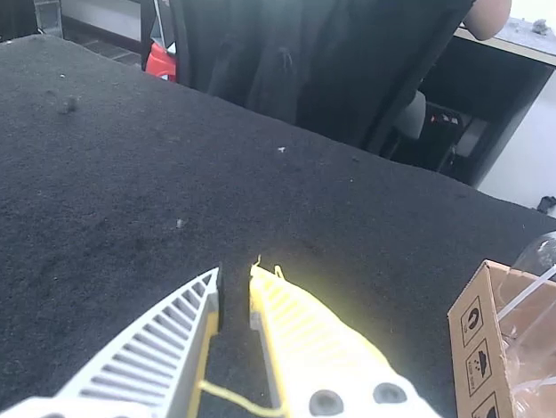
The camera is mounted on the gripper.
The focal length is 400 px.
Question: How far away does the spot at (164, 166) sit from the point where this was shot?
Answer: approx. 40.3 centimetres

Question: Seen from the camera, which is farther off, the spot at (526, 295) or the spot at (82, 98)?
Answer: the spot at (82, 98)

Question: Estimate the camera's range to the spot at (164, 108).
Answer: approx. 49.4 centimetres

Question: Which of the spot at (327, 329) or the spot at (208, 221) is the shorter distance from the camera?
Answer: the spot at (327, 329)

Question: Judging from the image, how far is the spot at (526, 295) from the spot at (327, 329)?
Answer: approx. 21.5 centimetres

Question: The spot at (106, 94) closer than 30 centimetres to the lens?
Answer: no

